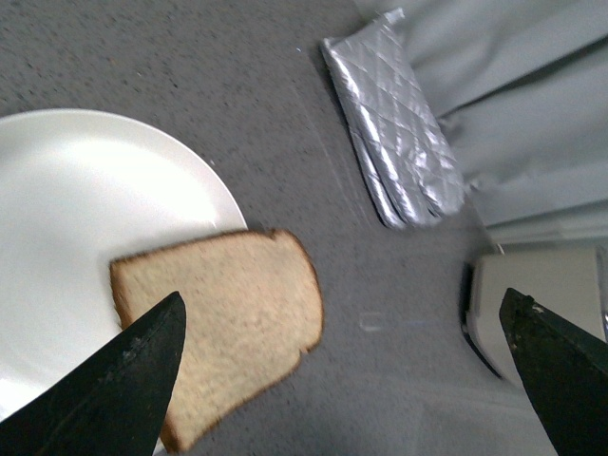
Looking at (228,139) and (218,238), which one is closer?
(218,238)

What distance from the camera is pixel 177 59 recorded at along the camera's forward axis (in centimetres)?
26.9

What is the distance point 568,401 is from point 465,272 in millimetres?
562

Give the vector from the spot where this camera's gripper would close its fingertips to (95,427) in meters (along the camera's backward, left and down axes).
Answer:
(0.038, 0.046, 0.015)

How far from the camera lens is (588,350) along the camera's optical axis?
74 millimetres

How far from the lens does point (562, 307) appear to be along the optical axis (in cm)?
47.3

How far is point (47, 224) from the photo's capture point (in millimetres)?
193

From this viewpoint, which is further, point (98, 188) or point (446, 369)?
point (446, 369)

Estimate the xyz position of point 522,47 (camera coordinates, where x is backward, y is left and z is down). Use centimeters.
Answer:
(-43.1, -25.1, -21.3)

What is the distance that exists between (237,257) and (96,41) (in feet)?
0.518

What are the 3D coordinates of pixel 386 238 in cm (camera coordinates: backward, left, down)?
(-44.1, -9.6, 0.6)

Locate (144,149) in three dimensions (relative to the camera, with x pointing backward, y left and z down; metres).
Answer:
(-0.231, 0.097, -0.051)

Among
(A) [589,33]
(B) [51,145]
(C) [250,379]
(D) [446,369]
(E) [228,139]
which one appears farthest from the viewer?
(D) [446,369]

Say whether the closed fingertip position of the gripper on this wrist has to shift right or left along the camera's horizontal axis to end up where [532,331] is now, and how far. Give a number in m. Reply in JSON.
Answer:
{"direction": "right", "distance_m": 0.043}

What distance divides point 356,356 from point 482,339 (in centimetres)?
26.5

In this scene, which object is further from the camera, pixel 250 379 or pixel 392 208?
pixel 392 208

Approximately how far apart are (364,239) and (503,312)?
30.9 cm

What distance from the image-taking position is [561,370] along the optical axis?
7.9cm

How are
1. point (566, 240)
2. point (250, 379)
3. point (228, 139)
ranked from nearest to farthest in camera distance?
point (250, 379) < point (228, 139) < point (566, 240)

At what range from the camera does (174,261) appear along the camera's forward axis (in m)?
0.222

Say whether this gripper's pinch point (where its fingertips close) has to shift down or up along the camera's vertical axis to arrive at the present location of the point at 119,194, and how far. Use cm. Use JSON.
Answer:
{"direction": "up", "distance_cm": 4.2}

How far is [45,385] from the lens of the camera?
7.07 inches

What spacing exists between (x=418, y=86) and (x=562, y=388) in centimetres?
45.5

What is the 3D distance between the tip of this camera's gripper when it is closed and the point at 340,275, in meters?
0.271

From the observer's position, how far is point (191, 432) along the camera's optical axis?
0.202 meters

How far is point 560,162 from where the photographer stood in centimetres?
54.9
